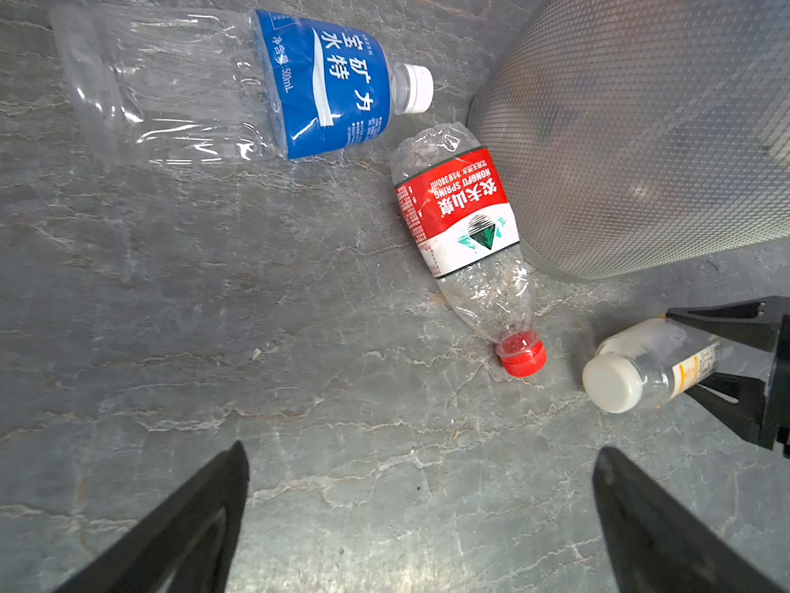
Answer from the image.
Q1. How far is the bin located at (695, 118) from the end of the gripper fingers? Reply in plain English.
A1. Right now, the bin located at (695, 118) is 19.9 centimetres from the gripper tips.

